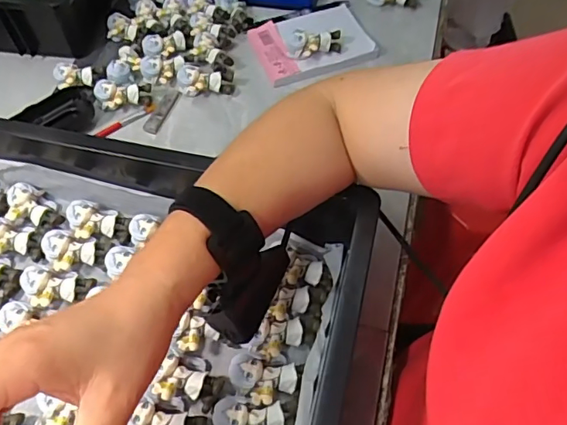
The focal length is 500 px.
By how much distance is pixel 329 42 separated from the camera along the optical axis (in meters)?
0.534

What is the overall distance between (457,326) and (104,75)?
448 millimetres

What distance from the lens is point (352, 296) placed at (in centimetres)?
33.1

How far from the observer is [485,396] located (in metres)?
0.254

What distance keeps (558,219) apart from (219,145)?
36.6 cm

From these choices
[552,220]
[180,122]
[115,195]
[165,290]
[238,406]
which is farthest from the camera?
[180,122]

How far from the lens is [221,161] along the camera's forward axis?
1.083 ft

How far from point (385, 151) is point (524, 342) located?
5.85 inches

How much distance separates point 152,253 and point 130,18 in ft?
1.262

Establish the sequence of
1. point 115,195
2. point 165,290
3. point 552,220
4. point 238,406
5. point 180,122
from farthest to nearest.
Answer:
1. point 180,122
2. point 115,195
3. point 238,406
4. point 165,290
5. point 552,220

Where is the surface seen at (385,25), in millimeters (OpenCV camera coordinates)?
(113, -209, 565)

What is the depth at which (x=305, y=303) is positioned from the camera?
40.4 cm

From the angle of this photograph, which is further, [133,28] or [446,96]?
[133,28]

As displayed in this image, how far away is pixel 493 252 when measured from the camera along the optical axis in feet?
0.809

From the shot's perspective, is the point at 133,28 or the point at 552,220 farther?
the point at 133,28

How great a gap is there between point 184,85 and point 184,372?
0.303 metres

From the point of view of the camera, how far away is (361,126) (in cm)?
34.2

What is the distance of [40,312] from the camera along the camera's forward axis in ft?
1.335

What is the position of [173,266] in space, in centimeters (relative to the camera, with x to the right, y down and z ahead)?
(-6.2, 3.1, 28.0)

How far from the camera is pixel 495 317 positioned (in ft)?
0.820

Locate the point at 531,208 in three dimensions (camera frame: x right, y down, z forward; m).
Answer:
(0.111, -0.002, 0.231)

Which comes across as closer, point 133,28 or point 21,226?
point 21,226

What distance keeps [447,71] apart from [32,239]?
1.207 feet
